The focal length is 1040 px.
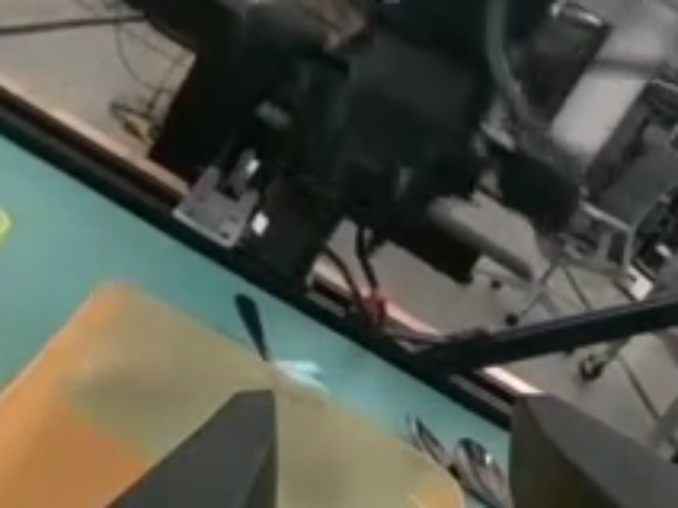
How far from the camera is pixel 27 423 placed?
404 millimetres

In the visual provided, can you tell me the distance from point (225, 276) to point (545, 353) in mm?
255

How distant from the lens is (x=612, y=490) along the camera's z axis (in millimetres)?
82

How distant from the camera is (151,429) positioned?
448 millimetres

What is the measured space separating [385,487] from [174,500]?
0.38 m

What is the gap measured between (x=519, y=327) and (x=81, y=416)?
472 mm

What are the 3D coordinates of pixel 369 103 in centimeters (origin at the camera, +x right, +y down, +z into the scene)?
(1.4, -7.0, 48.7)

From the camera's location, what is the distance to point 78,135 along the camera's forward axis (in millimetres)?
848

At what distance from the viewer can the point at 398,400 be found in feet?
2.49

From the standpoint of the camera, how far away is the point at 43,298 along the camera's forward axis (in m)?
0.58

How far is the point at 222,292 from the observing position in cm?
74.9

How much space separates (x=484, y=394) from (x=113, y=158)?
0.36 m

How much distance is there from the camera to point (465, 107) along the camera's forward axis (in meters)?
0.47

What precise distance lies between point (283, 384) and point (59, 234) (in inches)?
11.06

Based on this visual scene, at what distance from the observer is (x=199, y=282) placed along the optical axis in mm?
744

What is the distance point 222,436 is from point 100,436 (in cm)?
37.6

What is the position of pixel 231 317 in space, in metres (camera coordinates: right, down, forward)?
(-0.075, 0.045, 0.720)

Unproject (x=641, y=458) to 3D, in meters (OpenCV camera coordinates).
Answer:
(0.025, 0.017, 0.088)
